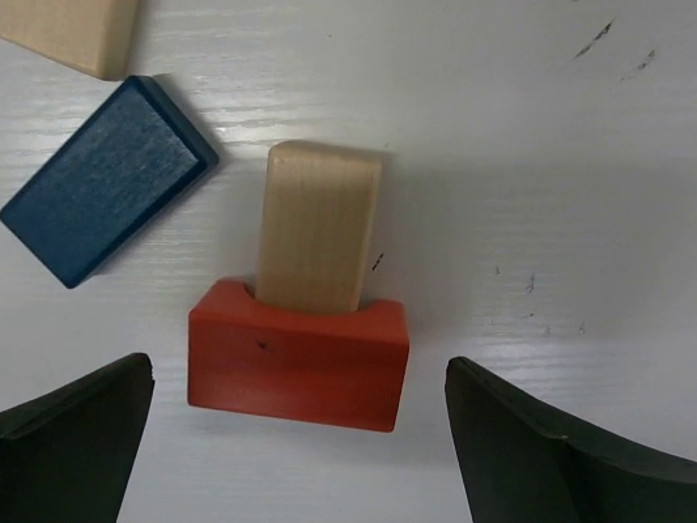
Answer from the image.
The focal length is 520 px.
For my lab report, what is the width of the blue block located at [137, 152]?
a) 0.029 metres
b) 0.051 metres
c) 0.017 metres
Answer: a
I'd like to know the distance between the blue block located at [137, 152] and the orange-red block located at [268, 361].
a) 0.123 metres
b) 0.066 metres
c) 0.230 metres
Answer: b
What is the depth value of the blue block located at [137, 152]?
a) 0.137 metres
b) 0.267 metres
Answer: a
